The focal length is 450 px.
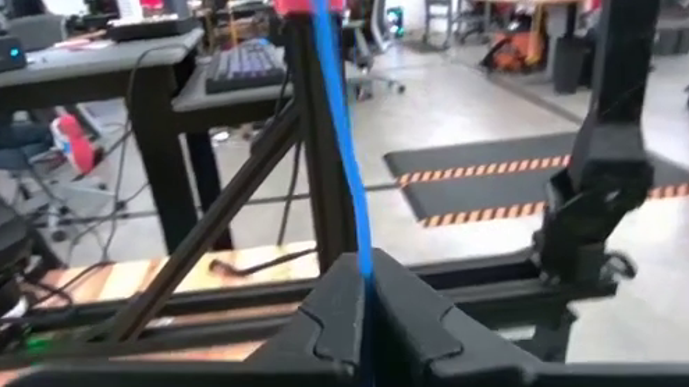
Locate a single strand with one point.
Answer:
(327, 78)

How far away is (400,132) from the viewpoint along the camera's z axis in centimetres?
320.0

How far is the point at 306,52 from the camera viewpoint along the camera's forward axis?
1.104 feet

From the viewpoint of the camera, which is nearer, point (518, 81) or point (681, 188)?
point (681, 188)

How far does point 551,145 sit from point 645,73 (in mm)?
2577

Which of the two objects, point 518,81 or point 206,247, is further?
point 518,81

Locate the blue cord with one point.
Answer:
(361, 252)

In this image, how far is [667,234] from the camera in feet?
6.24

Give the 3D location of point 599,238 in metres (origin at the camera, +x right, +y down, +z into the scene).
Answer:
(0.243, 0.043, 0.441)

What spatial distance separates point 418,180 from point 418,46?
3.31 meters

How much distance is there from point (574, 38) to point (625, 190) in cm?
380.0

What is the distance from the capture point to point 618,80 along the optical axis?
0.39 metres

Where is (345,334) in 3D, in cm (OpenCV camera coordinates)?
(0.0, 2.0, 6.4)

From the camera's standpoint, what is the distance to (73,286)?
54.9 centimetres

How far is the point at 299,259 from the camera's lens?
56.6 centimetres

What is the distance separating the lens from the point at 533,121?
322.4cm

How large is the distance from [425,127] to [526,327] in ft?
9.47

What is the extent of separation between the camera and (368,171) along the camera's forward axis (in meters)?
2.60

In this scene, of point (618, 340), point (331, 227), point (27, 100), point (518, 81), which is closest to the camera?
point (331, 227)
